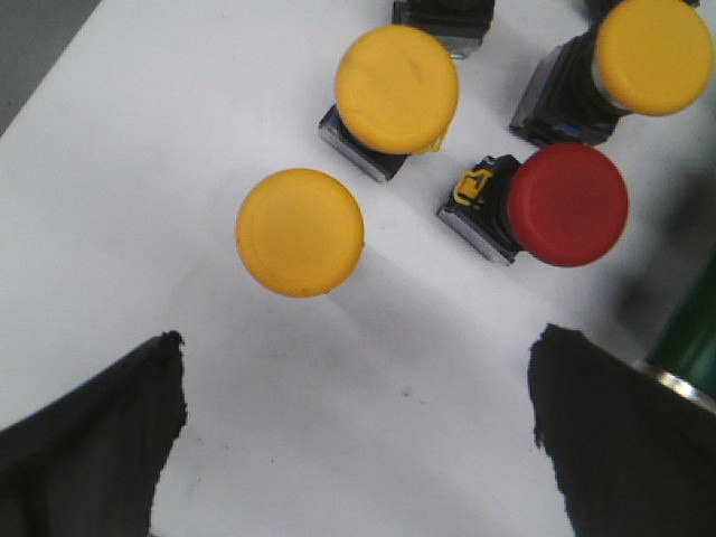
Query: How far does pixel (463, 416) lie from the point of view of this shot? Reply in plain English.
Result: Pixel (463, 416) sits about 24.1 centimetres away.
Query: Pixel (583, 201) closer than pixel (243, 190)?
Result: Yes
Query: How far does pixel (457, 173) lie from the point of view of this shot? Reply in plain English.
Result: About 24.2 centimetres.
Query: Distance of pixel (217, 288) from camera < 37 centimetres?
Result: Yes
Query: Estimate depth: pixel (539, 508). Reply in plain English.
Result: Approximately 24.4 centimetres.
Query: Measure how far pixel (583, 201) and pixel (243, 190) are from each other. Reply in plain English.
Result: Somewhere around 13.5 centimetres.
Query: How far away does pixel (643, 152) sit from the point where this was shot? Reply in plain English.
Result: It's 25.0 centimetres away.
